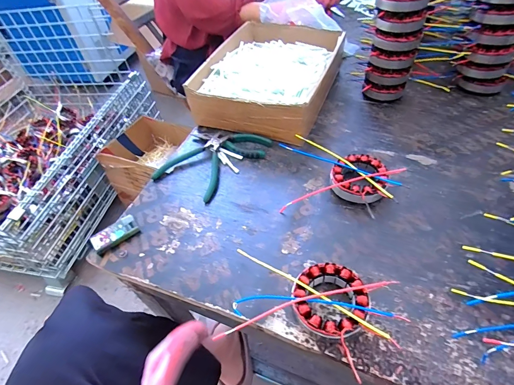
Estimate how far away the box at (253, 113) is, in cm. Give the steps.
Edge pixels: (188, 79), (322, 106)
Real size across the view: about 29.5 cm
Apparent size = sqrt((322 - 188)^2 + (106 - 79)^2) = 137 px
Focal length: about 310 px
Distance from the camera = focal length * real size / apparent size = 310 * 29.5 / 137 = 66.8 cm
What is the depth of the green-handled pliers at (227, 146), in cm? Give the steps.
Edge pixels: (193, 135), (264, 151)
Real size across the view: about 13.9 cm
Apparent size = sqrt((264 - 193)^2 + (151 - 135)^2) = 73 px
Distance from the camera = focal length * real size / apparent size = 310 * 13.9 / 73 = 59.0 cm
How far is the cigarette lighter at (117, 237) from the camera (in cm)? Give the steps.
Edge pixels: (92, 247), (135, 222)
Real size across the view: about 7.7 cm
Apparent size = sqrt((135 - 92)^2 + (247 - 222)^2) = 50 px
Distance from the camera = focal length * real size / apparent size = 310 * 7.7 / 50 = 47.7 cm
